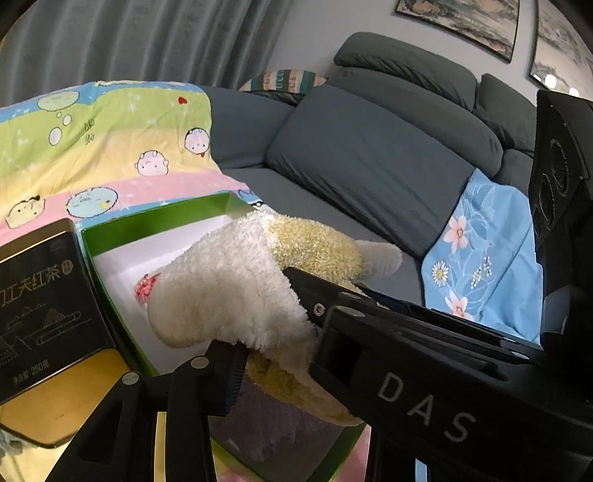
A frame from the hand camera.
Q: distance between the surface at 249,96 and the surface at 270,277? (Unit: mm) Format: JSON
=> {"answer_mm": 797}
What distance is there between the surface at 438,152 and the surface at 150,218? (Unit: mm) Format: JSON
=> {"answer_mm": 692}
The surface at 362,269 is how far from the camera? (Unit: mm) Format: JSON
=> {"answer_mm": 122}
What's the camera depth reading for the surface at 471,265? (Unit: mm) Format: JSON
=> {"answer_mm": 497}
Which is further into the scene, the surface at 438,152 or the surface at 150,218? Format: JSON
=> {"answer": "surface at 438,152"}
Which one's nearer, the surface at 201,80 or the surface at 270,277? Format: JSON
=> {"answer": "surface at 270,277"}
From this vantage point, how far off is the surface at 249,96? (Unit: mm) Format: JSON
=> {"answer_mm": 692}
